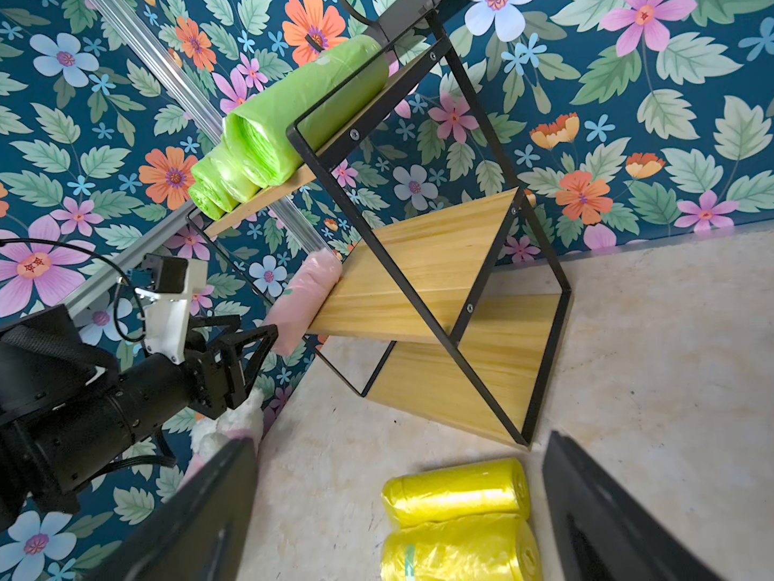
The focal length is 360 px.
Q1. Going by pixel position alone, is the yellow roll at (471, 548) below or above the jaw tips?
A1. below

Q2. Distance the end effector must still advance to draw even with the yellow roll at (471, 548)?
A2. 10.0 centimetres

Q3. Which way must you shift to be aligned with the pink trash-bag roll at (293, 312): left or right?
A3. left

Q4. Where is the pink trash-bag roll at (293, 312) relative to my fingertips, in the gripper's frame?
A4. 12.5 centimetres to the left, then 17.9 centimetres down, then 31.1 centimetres forward

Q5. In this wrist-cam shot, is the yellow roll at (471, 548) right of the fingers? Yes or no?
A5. yes

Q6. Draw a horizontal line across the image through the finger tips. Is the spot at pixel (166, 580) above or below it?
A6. below

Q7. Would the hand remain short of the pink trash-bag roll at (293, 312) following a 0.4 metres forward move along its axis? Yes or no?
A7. no

